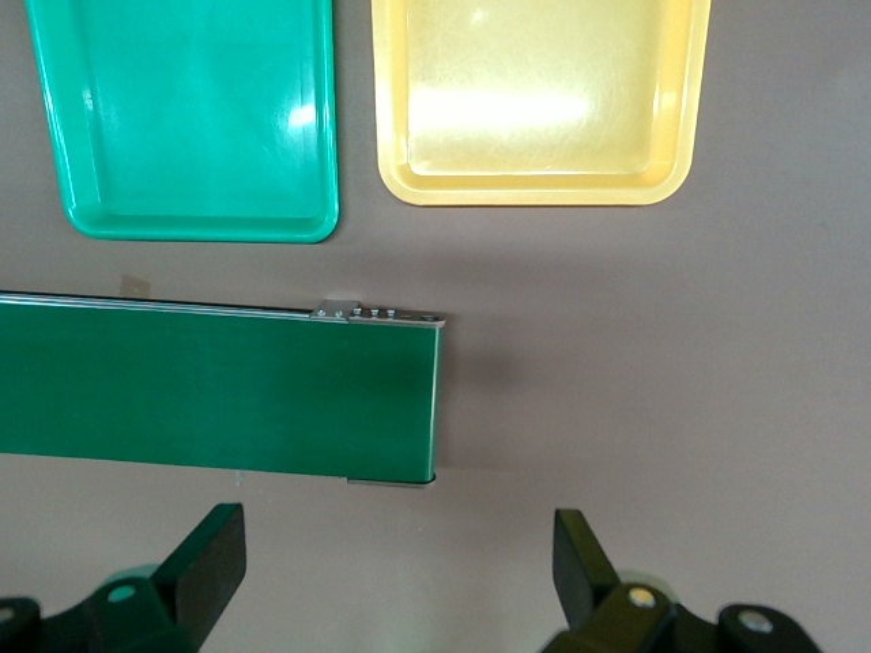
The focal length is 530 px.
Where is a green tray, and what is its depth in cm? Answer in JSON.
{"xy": [191, 109], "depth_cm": 46.9}
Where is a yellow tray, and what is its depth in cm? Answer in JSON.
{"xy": [545, 97], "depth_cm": 45.3}
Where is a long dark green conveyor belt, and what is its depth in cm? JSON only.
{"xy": [218, 387], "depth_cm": 46.7}
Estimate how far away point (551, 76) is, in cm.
44.9
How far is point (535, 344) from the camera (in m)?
0.52
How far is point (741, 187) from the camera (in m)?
0.47
